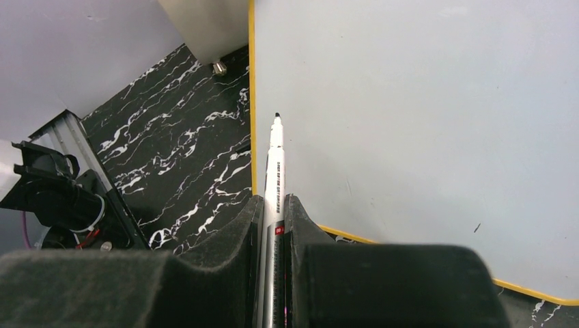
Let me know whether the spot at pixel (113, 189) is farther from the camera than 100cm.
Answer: no
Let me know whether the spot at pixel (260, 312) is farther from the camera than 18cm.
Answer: no
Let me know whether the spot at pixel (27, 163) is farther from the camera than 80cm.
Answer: no
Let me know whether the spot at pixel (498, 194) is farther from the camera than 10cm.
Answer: yes
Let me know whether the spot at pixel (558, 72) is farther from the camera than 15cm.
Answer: yes
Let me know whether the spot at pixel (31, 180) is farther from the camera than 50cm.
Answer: no
